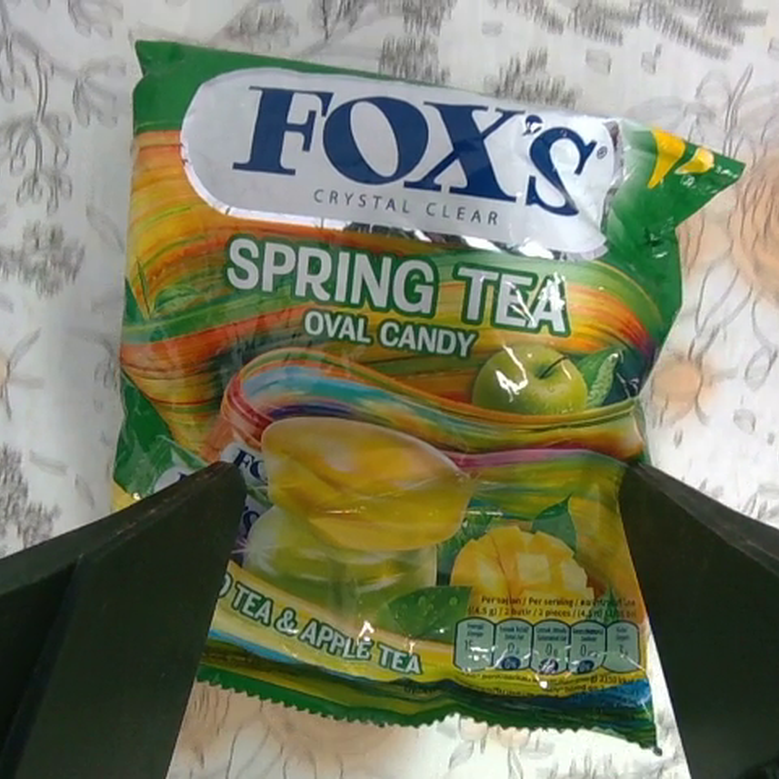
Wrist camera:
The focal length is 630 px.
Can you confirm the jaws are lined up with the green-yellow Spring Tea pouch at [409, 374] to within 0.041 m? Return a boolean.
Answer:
true
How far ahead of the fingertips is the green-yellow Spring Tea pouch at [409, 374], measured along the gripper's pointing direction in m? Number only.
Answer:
0.007
